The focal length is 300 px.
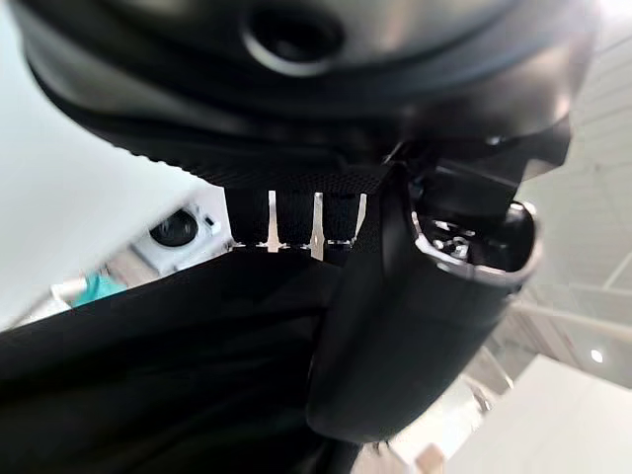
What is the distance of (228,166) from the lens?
7.8cm

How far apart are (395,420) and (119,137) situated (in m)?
0.101

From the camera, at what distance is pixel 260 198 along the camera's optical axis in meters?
0.135

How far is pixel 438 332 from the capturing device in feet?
0.218

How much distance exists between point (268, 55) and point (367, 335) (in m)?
0.062

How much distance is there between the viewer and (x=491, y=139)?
65 mm

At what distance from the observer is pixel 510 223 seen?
0.073 metres

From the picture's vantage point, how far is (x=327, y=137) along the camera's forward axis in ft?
0.202

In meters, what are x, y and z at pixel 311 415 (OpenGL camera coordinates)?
(-0.006, -0.056, -0.101)

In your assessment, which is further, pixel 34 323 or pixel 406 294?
pixel 34 323

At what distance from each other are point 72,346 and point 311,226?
0.098 m

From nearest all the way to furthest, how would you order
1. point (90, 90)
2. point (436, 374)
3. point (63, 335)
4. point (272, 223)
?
point (90, 90)
point (436, 374)
point (63, 335)
point (272, 223)

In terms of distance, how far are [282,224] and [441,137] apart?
92 millimetres

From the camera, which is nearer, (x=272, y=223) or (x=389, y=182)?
(x=389, y=182)

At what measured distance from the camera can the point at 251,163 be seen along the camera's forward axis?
7.3 centimetres

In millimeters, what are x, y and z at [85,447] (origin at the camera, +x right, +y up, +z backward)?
(-79, -64, -95)

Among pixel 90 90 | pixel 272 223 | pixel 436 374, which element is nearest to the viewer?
pixel 90 90

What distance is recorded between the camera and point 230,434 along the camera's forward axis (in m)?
0.105

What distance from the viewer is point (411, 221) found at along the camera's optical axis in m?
0.064

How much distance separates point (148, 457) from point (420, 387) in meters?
0.092

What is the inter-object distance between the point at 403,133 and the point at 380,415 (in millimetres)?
77

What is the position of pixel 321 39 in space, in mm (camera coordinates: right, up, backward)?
(-1, 35, -50)

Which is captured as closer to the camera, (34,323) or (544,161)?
(544,161)
